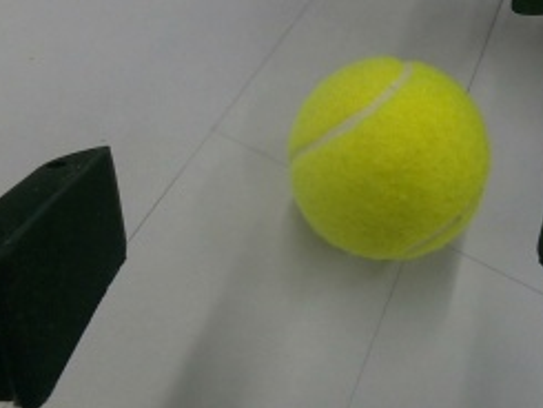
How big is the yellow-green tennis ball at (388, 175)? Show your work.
Actual span ≈ 6.3 cm
Opposite edges: (388, 58), (388, 258)
Span in the image = 258 - 58 = 200 px
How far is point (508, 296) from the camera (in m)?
0.188
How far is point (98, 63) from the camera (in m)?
0.207
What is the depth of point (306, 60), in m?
0.234
